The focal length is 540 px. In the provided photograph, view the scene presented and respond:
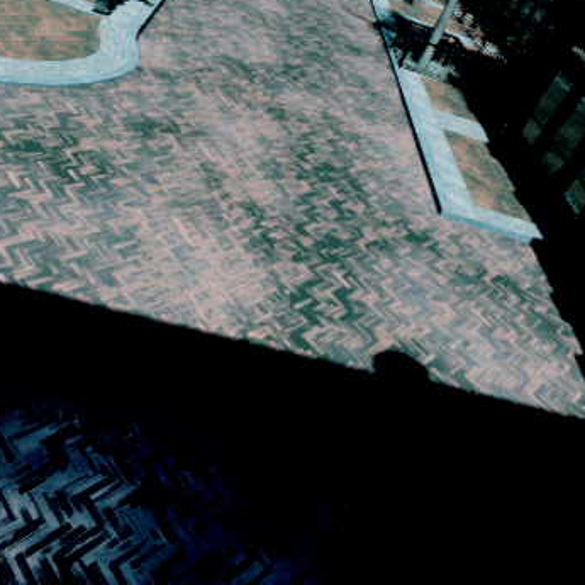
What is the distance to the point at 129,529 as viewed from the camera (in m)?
5.04

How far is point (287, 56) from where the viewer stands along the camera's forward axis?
15.0 meters

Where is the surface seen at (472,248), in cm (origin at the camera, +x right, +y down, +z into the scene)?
(351, -90, 1067)

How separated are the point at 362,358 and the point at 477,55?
18813 mm

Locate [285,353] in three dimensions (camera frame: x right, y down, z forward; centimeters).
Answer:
(-9, 77, 716)

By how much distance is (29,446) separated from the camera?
17.2 feet

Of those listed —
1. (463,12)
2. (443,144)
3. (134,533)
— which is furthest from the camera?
(463,12)

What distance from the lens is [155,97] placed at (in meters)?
10.9

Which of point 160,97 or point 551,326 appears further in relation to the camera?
point 160,97

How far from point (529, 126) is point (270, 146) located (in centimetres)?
717

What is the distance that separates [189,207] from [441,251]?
188 inches

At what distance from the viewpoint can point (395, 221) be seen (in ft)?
34.4

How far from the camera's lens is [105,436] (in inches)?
219

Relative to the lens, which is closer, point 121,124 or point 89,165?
point 89,165

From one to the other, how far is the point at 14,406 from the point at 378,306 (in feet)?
17.1

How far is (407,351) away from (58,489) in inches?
192

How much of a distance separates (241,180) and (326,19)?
12296mm

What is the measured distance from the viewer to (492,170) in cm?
1349

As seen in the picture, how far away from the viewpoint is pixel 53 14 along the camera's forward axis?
11855mm

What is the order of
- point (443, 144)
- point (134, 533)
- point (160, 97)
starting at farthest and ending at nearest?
1. point (443, 144)
2. point (160, 97)
3. point (134, 533)

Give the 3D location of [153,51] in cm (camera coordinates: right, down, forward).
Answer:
(-329, -575, 1244)

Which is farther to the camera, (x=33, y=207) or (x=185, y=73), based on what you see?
(x=185, y=73)

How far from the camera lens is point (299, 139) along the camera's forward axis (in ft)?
38.1
